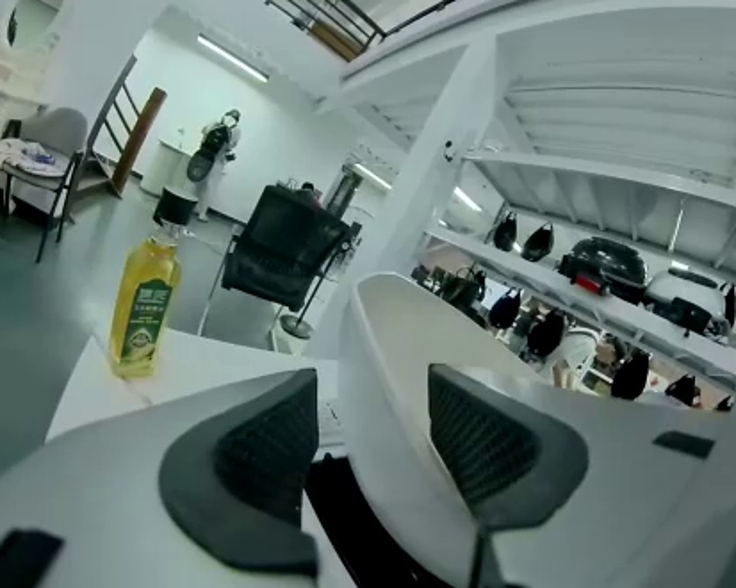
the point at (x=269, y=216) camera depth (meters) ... 1.27
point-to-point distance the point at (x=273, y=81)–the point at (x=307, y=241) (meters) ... 3.37
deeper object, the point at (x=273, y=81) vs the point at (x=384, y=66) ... point at (x=273, y=81)
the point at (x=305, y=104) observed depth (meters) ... 3.37
